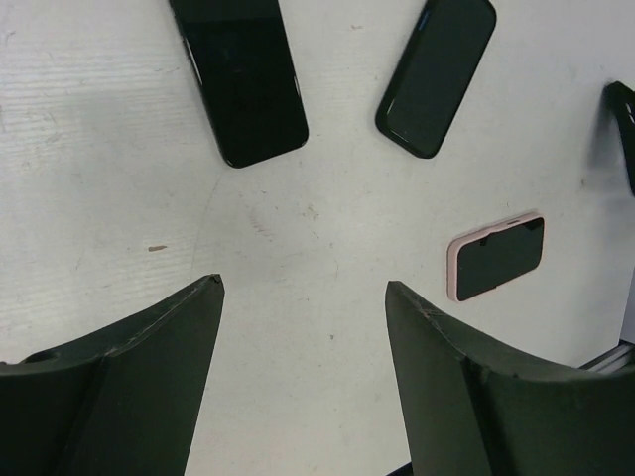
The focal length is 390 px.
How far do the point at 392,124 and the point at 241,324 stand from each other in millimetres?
215

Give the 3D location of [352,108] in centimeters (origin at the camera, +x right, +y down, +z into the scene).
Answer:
(3.1, -11.2, 32.6)

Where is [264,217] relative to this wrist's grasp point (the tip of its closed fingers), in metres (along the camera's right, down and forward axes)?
(-0.036, -0.037, 0.166)

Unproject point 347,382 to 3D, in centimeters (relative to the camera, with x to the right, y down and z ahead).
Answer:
(3.4, 14.6, 40.6)

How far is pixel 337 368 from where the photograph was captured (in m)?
0.39

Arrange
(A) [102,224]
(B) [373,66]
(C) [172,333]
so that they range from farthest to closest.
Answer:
(B) [373,66], (A) [102,224], (C) [172,333]

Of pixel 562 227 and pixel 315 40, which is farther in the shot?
pixel 562 227

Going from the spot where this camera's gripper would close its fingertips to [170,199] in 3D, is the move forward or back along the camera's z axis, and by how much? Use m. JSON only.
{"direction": "forward", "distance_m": 0.129}

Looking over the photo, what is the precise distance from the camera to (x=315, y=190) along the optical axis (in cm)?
33.0

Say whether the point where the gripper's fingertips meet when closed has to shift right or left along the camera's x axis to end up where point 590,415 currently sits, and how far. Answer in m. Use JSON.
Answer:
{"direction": "right", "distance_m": 0.035}

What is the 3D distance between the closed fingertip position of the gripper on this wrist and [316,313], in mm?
220

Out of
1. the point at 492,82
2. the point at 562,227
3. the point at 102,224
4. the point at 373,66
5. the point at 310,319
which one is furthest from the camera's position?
the point at 562,227

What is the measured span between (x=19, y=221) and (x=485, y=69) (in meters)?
0.41

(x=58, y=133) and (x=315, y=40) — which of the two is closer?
(x=58, y=133)

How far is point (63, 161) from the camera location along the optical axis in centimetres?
24.3

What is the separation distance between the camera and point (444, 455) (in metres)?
0.08

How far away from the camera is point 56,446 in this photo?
6.1 cm

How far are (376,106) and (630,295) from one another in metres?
0.64

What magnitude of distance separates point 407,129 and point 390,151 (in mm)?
24

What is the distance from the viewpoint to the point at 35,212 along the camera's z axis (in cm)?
24.4

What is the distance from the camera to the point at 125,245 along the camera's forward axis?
27.3 cm

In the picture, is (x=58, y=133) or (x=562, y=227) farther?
(x=562, y=227)

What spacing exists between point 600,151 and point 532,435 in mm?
585

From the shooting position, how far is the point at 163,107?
261 mm

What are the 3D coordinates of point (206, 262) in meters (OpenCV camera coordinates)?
(-0.084, 0.015, 0.303)

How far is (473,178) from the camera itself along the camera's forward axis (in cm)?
41.1

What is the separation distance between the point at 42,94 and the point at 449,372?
26.9 centimetres
